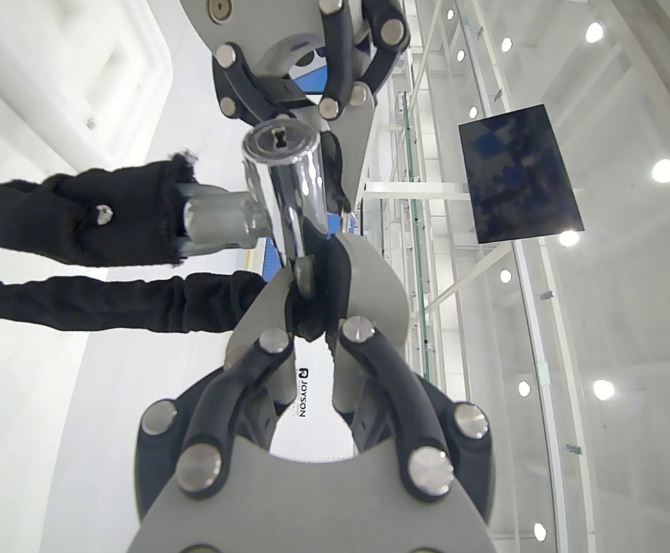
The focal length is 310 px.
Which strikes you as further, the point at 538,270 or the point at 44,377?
the point at 538,270

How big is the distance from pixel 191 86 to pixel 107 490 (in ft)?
6.900

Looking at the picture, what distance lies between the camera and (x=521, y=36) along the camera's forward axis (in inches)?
157.35

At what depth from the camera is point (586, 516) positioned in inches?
112.94

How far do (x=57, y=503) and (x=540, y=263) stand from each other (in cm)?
419.5

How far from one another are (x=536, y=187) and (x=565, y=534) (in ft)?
11.078

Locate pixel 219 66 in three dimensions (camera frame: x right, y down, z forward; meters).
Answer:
(-0.050, -0.090, 0.126)

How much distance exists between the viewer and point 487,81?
4.016 metres

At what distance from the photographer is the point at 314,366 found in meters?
2.677

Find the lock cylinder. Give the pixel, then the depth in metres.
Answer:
[286, 188], 0.082 metres

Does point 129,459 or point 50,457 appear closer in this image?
point 50,457

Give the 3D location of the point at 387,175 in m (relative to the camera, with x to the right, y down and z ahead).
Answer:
(0.785, -1.478, 4.514)

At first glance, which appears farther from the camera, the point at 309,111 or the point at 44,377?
the point at 44,377

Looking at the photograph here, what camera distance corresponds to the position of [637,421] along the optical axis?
9.883 feet

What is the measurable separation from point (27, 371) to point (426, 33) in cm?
683.4

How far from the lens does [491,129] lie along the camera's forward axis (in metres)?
3.050

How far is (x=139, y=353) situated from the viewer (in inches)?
54.70

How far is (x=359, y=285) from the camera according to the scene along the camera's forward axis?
0.098m
